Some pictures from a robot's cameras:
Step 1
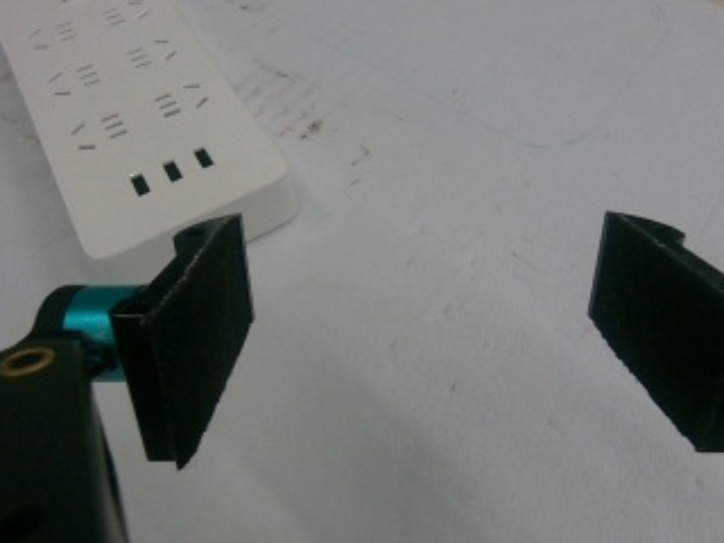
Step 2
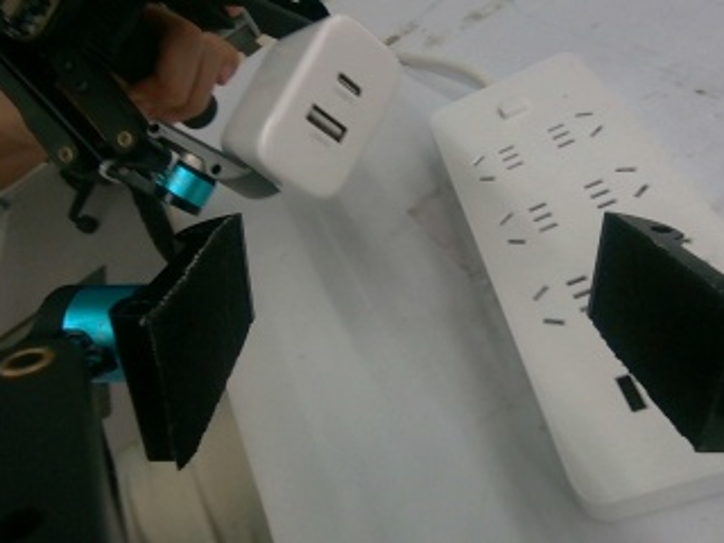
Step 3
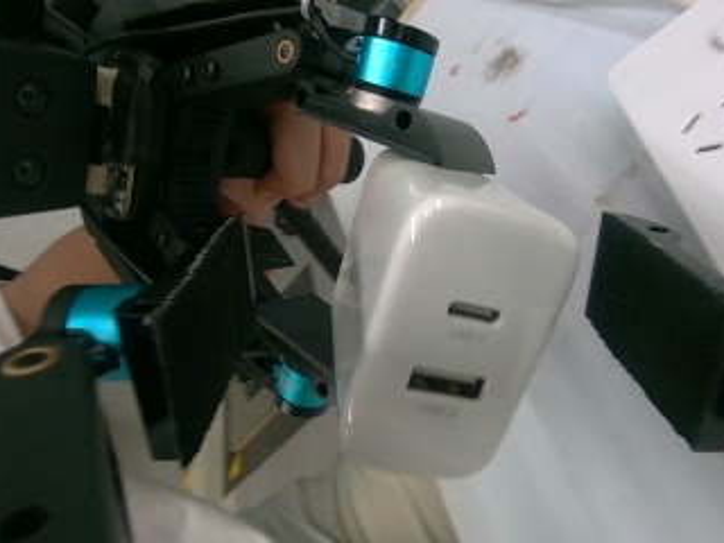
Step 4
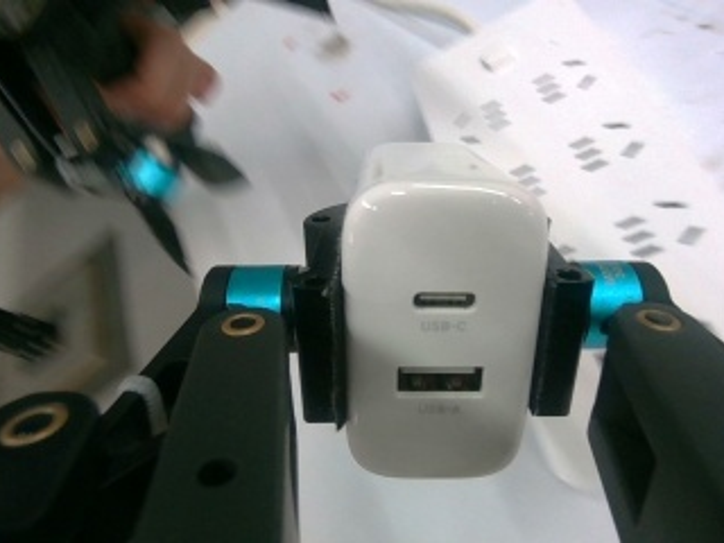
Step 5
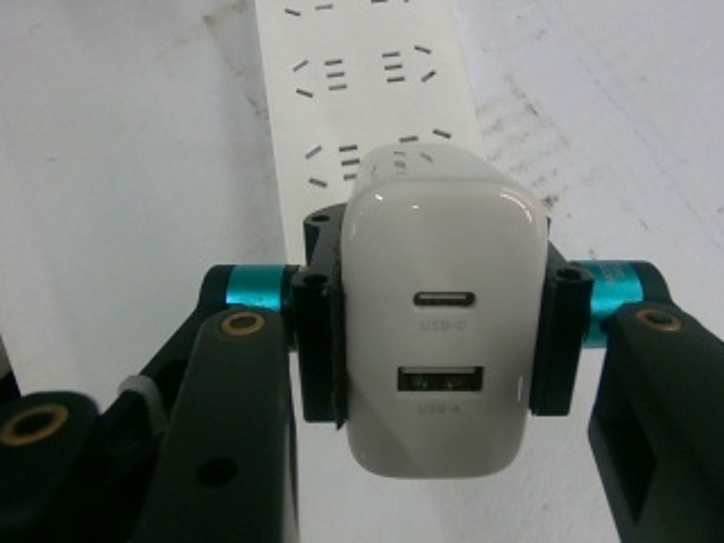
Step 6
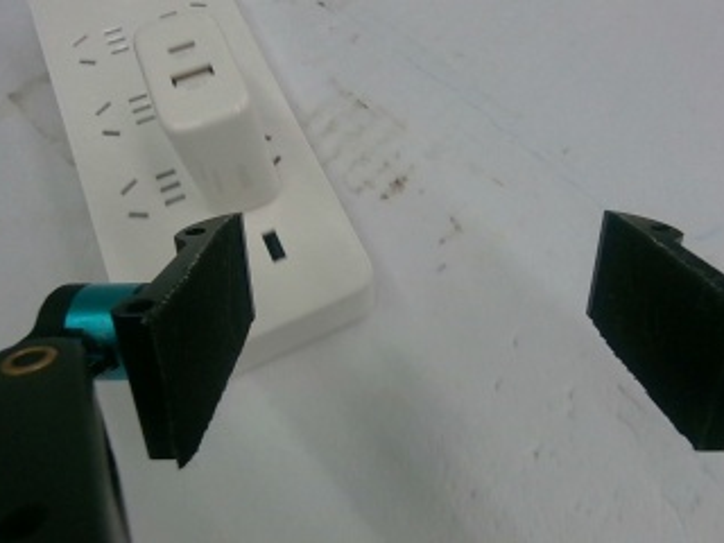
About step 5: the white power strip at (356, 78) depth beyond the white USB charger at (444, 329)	13 cm
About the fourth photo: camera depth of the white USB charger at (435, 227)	8 cm
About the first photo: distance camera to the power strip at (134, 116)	23 cm
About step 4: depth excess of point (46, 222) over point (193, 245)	168 cm
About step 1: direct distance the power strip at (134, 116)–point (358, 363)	15 cm
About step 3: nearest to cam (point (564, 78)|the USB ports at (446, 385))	the USB ports at (446, 385)
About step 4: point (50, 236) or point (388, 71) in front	point (388, 71)
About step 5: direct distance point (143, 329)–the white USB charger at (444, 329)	17 cm
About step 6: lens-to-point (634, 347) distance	9 cm
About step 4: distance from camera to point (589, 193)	18 cm
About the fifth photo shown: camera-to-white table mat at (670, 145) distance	23 cm
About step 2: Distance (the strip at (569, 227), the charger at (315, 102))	12 cm
